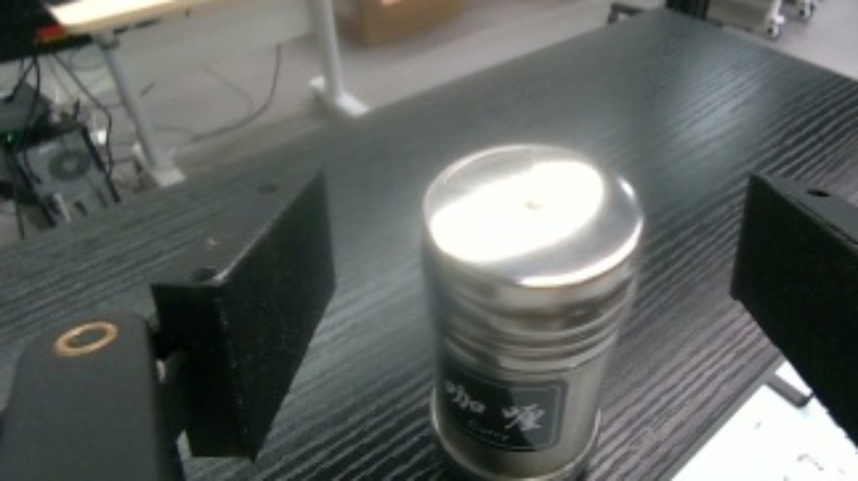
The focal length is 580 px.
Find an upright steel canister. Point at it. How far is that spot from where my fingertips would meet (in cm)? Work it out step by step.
Where the fingertips would meet: pixel (525, 225), depth ~ 11.4 cm
Upright steel canister: pixel (532, 312), depth ~ 9.4 cm
Ahead = object depth - fingertip depth = 9.4 - 11.4 = -2.0 cm
Right of the fingertips ~ 0.0 cm
Down from the fingertips ~ 1.3 cm
Straight-line distance = sqrt(ahead**2 + right**2 + down**2) = sqrt((-2.0)**2 + 0.0**2 + 1.3**2) = 2.4 cm
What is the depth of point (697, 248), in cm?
20.9
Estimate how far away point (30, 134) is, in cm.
123.2
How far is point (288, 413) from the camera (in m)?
0.157
